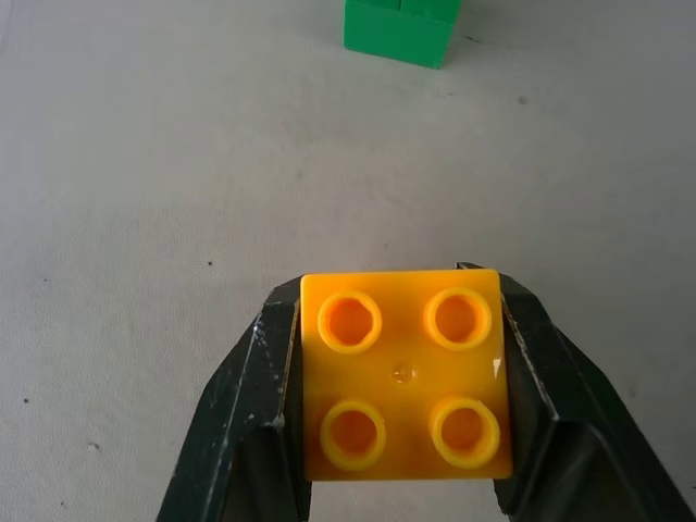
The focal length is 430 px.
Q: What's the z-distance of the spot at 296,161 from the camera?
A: Around 0.128 meters.
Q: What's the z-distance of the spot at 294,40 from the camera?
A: Around 0.138 meters.
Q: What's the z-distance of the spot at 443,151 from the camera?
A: Around 0.129 meters.
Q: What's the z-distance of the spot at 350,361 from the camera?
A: Around 0.072 meters.
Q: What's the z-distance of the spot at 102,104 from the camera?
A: Around 0.132 meters.
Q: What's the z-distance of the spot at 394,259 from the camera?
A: Around 0.121 meters.
